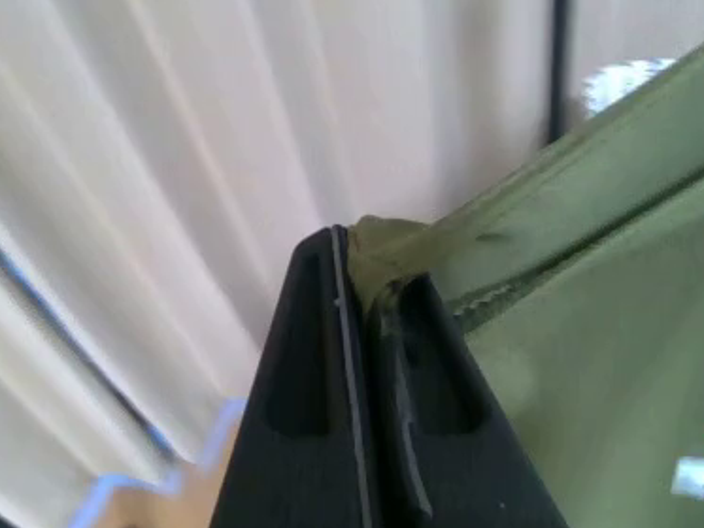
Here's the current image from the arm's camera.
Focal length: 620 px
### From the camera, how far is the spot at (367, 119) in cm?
88.4 cm or so.

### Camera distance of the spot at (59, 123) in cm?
Looks like 66.6 cm.

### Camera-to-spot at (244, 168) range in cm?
Depth: 82.0 cm.

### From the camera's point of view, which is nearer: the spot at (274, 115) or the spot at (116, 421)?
Should be the spot at (274, 115).

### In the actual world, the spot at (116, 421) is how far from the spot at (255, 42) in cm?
Straight line: 60.3 cm.

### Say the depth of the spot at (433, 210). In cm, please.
102.0 cm or so.

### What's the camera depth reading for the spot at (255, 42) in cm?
Its depth is about 69.1 cm.

